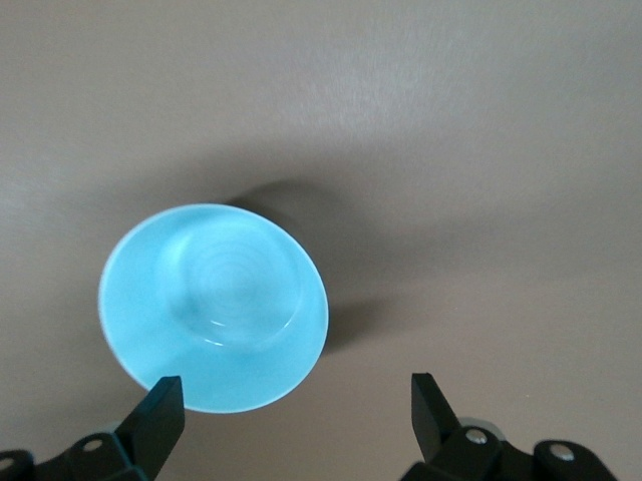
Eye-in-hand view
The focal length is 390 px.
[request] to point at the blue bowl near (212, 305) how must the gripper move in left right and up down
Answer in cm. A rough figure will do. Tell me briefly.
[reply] Move 6 cm left and 1 cm up.
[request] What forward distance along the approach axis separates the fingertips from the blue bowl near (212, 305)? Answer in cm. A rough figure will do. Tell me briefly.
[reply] It's 9 cm.
